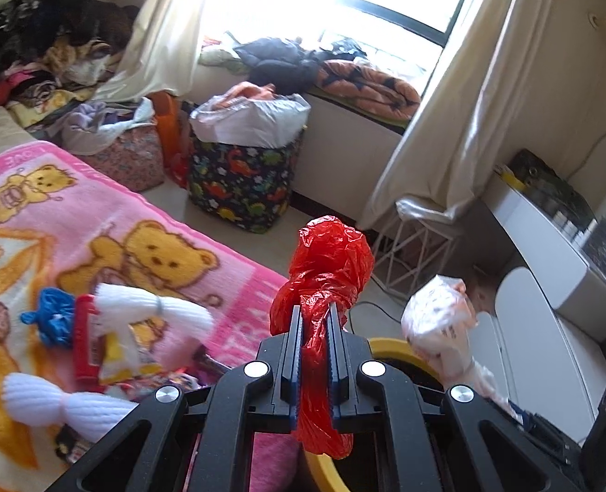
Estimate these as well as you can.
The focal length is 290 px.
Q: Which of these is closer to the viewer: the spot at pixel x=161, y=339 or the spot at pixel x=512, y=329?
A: The spot at pixel x=161, y=339.
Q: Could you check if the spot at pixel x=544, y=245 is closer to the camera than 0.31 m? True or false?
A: False.
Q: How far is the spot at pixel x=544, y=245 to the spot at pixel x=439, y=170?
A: ~0.667 m.
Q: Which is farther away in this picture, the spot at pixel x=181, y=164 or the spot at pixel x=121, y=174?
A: The spot at pixel x=181, y=164.
